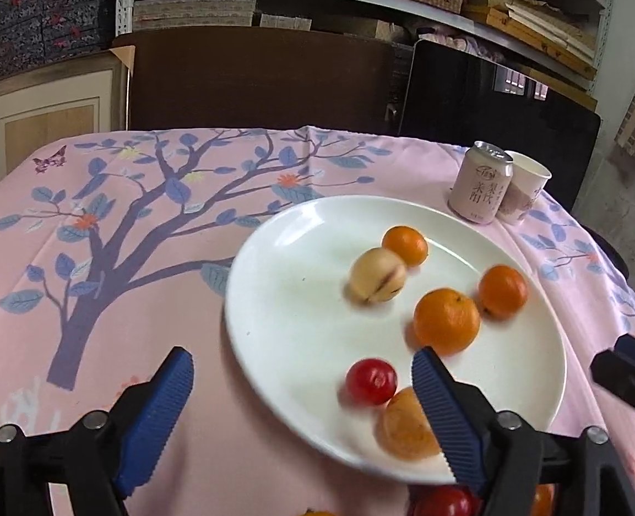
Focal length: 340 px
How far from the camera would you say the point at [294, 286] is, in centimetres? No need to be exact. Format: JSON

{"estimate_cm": 25}

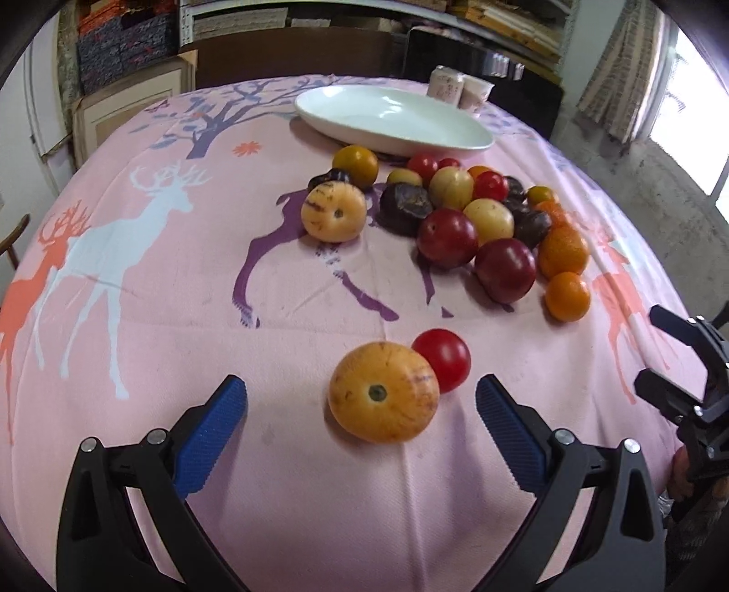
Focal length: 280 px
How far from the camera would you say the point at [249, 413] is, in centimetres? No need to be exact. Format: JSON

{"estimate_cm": 11}

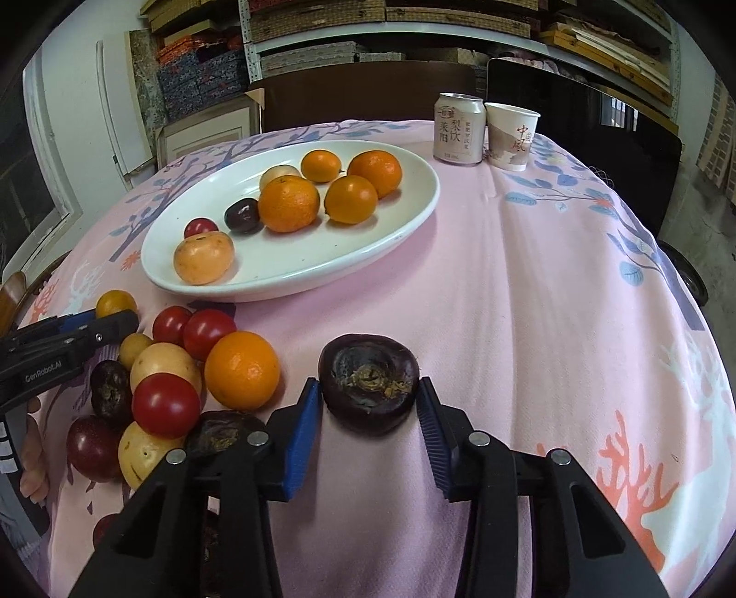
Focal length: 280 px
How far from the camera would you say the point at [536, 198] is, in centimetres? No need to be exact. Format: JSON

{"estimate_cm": 24}

